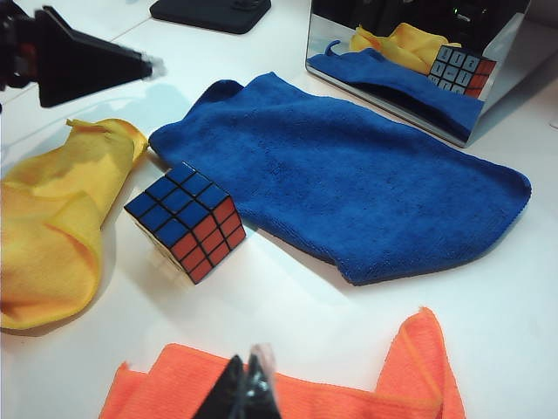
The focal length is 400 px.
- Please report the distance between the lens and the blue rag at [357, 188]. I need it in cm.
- The blue rag at [357, 188] has a depth from the camera of 33.6 cm.
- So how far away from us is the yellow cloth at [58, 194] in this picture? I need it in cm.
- From the lens, the yellow cloth at [58, 194] is about 35.5 cm away.
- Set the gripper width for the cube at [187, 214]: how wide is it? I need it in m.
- To grasp the cube at [187, 214], the gripper must open about 0.078 m.
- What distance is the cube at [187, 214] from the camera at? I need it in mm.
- From the lens, the cube at [187, 214] is about 278 mm away.
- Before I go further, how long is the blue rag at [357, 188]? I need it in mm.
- Measured along its longest side, the blue rag at [357, 188] is about 300 mm.
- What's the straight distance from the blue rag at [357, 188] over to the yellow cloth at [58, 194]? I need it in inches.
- The straight-line distance between the blue rag at [357, 188] and the yellow cloth at [58, 194] is 10.4 in.
